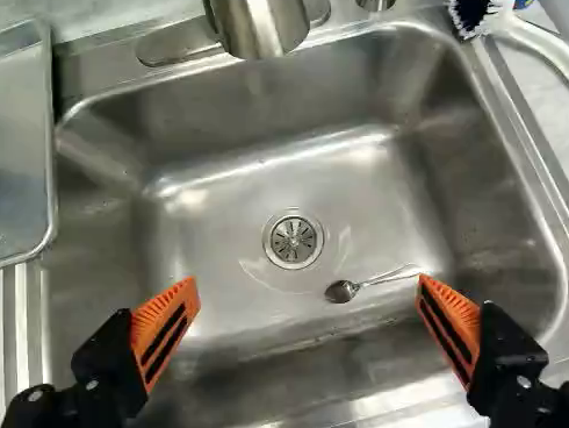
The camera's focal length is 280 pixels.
* **camera depth of the sink drain (inches):** 20.0
* **measured depth of the point at (380,194) (inches):** 19.9
* **depth of the point at (158,287) (inches):** 18.4
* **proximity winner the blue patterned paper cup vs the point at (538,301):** not in this picture
* **farther target (the white brush, the point at (377,64)):** point at (377,64)
* **spoon pixel:** (341,290)
